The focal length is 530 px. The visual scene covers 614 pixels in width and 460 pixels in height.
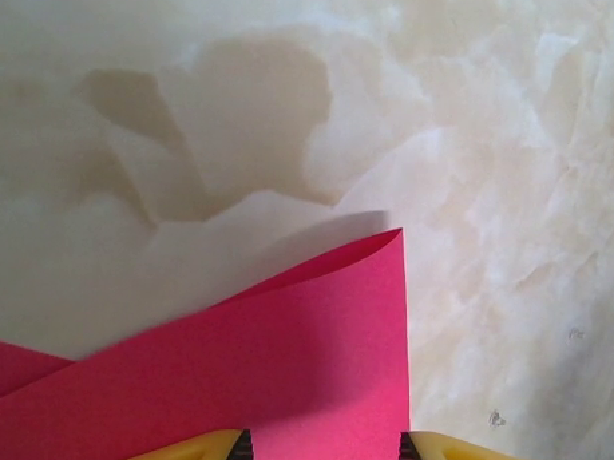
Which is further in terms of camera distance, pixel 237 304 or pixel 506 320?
pixel 506 320

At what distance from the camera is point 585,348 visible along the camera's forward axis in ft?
0.651

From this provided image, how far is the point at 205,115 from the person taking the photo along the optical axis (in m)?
0.076

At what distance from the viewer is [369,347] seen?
0.105 metres

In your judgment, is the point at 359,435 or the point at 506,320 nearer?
the point at 359,435

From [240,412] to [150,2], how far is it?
63mm

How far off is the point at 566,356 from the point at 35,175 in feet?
0.608

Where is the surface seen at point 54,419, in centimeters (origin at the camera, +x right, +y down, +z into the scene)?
(-3.3, 2.5, 6.8)

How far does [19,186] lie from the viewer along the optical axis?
0.062 meters

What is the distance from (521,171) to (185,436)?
0.106 meters

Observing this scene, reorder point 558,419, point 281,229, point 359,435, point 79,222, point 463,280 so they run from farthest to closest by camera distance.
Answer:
1. point 558,419
2. point 463,280
3. point 359,435
4. point 281,229
5. point 79,222

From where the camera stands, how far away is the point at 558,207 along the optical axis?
0.157 m

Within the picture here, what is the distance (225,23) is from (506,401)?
0.140 meters

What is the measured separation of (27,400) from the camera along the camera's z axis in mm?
66

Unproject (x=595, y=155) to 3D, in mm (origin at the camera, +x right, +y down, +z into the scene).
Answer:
(93, -24, 167)

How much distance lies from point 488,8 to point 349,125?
1.86 inches

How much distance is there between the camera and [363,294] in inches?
3.98

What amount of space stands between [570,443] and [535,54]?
16.4 centimetres

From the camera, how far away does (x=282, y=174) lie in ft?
0.286

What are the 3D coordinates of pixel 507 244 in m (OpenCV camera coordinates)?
(0.054, 0.004, 0.141)

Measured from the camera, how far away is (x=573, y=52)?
0.470ft

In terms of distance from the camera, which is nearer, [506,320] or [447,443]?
[447,443]

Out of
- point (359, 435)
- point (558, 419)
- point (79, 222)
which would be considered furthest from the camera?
point (558, 419)
